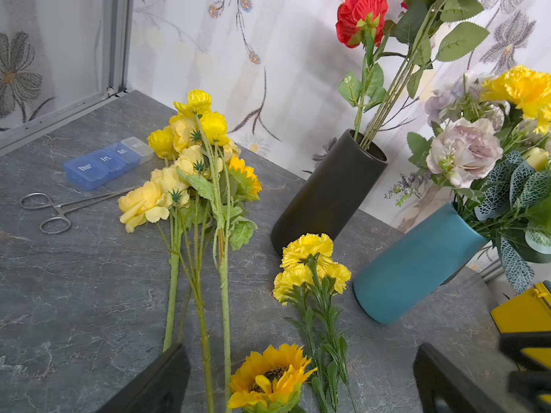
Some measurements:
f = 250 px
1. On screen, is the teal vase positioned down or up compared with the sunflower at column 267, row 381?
up
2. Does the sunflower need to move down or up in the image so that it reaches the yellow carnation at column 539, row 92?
up
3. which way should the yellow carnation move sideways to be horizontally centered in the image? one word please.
left
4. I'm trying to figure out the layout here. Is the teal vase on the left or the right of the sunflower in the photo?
right
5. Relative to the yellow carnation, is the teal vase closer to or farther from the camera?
farther
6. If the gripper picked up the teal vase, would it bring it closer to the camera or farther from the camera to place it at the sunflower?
closer
